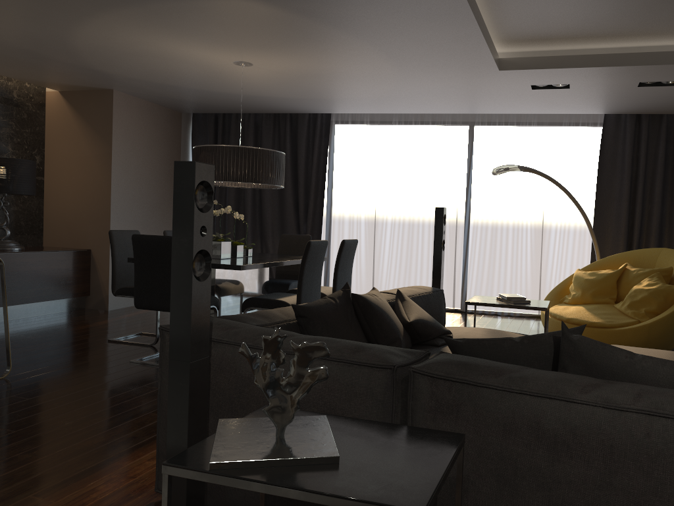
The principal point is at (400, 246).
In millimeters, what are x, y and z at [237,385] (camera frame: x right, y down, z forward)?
(-573, 487, 2038)

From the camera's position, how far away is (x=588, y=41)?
478cm

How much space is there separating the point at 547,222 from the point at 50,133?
240 inches

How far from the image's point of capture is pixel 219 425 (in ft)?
4.84

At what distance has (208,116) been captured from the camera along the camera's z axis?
7.96 m

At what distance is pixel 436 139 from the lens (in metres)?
7.57

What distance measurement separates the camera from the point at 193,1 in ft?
12.3

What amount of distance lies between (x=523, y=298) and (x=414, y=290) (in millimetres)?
939

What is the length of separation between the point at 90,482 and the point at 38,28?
3662 mm

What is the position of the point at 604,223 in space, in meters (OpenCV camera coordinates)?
(2.43, -0.28, 6.90)

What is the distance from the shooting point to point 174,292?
169 centimetres

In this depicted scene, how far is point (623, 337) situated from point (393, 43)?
2.94m

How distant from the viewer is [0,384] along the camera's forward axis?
12.0ft

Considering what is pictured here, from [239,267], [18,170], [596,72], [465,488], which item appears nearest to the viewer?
[465,488]

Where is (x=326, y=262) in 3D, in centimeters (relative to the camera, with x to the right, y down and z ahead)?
(-102, 21, 794)

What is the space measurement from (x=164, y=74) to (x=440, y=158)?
3465 millimetres

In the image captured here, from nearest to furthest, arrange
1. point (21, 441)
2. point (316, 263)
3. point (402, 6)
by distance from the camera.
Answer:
point (21, 441) < point (402, 6) < point (316, 263)

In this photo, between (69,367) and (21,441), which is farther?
(69,367)

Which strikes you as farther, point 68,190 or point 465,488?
point 68,190

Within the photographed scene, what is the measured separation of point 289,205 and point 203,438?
6219mm

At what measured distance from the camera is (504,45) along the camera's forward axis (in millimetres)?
4973

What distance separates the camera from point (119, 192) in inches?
263

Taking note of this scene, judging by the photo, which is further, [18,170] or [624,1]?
[18,170]
